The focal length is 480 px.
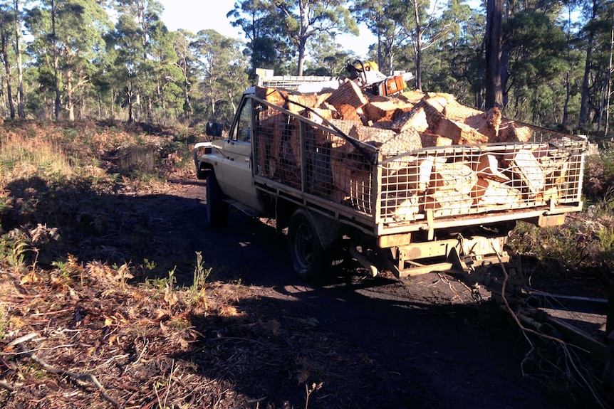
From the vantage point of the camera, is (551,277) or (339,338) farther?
(551,277)

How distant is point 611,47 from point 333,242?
3086cm

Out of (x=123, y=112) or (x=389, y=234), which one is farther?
(x=123, y=112)

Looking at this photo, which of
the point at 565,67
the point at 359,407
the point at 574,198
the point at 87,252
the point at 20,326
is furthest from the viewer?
the point at 565,67

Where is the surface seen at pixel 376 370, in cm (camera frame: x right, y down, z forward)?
(52, 124, 356)

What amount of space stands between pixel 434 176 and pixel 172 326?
8.49 feet

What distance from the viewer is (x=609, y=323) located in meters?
3.14

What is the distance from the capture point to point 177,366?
11.4 feet

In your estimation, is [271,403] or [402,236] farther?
[402,236]

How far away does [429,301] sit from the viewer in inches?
198

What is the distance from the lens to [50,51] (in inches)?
1458

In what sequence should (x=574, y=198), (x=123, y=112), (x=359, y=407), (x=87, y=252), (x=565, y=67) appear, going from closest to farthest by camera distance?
(x=359, y=407), (x=574, y=198), (x=87, y=252), (x=565, y=67), (x=123, y=112)

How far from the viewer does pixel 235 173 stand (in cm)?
723

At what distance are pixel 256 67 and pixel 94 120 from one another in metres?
14.2

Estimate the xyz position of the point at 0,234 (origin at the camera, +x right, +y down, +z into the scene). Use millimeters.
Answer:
(-3913, 382, 6086)

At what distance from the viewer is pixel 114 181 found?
1169 centimetres

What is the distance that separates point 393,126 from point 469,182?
1016 mm

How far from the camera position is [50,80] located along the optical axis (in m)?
35.9

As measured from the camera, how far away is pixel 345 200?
14.9 feet

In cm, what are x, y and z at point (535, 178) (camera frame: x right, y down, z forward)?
(220, -25, 460)

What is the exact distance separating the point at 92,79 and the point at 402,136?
39.4 meters

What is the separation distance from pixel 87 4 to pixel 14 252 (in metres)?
38.9

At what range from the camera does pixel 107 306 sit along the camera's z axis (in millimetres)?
4254
